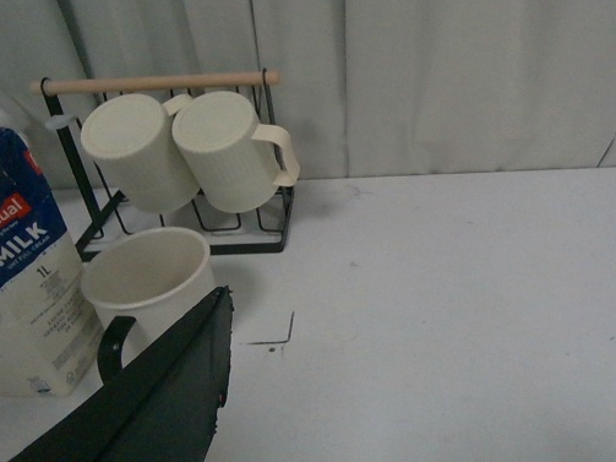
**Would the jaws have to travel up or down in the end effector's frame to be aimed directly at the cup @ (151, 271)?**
Go down.

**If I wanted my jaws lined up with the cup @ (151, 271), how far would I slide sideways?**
Probably 20.2 cm left.

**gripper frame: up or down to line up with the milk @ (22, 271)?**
Go down.

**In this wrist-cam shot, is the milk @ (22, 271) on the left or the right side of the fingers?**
Easy: left.

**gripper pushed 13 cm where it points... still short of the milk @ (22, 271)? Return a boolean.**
true

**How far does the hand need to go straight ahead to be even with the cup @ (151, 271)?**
25.1 cm from the fingertips.

